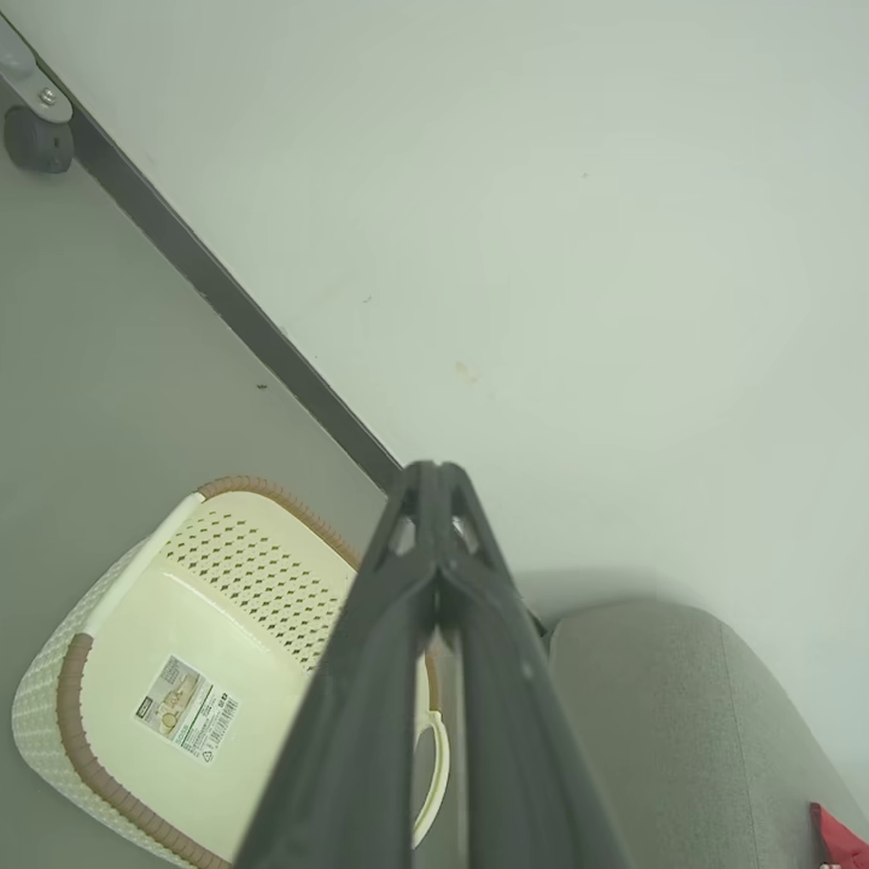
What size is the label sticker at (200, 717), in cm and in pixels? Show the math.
Real span: about 8.0 cm
Edge pixels: (152, 686), (227, 734)
Span in pixels = sqrt((227 - 152)^2 + (734 - 686)^2) = 89 px
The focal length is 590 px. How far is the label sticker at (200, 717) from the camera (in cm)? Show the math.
Distance from the camera = focal length * real span / span in pixels = 590 * 8.0 / 89 = 53.0 cm
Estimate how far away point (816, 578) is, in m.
0.685
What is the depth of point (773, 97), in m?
0.439
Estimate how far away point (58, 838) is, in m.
0.391
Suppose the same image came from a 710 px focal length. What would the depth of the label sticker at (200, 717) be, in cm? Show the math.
Distance from the camera = focal length * real span / span in pixels = 710 * 8.0 / 89 = 63.8 cm
